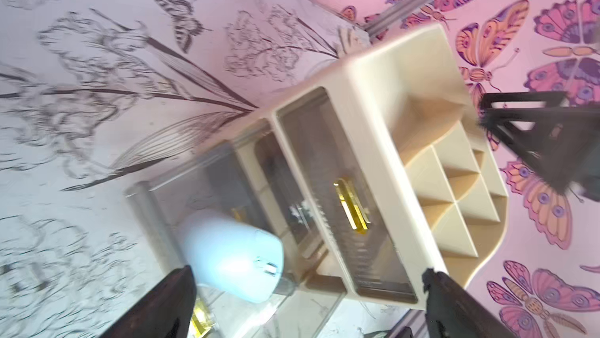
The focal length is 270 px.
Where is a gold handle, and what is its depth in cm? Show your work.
Position in the image: (345, 189)
Opposite edges: (339, 178), (364, 234)
Size in the image = sqrt((364 - 339)^2 + (234 - 178)^2) = 61 px
Physical size ≈ 5.2 cm
Depth = focal length * physical size / size in the image = 270 * 5.2 / 61 = 23.0 cm
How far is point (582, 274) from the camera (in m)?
0.519
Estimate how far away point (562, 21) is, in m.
0.562
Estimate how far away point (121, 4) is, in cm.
33.8
